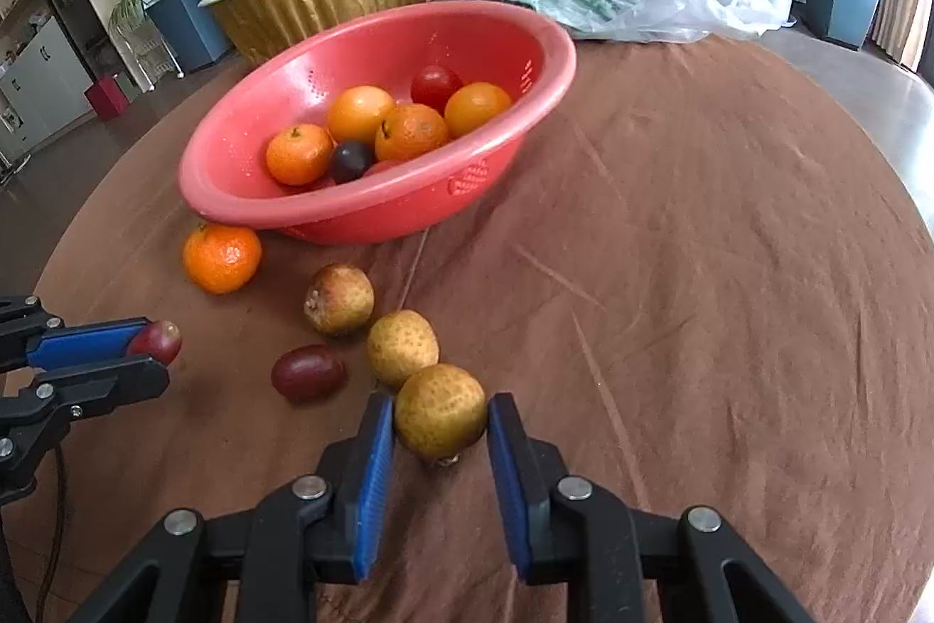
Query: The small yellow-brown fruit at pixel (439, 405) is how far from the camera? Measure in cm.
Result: 11.3 centimeters
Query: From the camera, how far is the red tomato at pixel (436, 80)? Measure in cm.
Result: 22.3 centimeters
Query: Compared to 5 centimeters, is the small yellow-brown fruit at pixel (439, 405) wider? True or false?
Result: False
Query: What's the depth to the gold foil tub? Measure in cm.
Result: 27.6 centimeters
